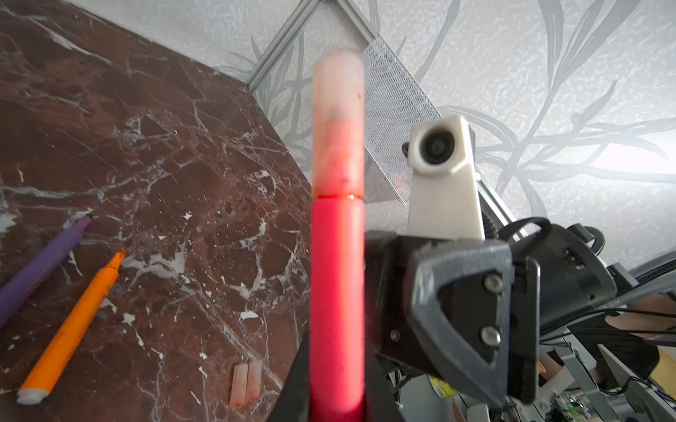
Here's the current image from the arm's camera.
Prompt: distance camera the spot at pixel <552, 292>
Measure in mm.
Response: 164 mm

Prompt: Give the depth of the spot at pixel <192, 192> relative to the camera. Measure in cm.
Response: 36.8 cm

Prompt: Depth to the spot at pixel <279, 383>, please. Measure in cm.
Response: 30.9 cm

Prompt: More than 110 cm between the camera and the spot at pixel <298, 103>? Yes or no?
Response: no

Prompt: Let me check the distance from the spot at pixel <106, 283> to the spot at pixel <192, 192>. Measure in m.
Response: 0.171 m

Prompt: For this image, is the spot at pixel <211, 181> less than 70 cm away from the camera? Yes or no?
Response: yes

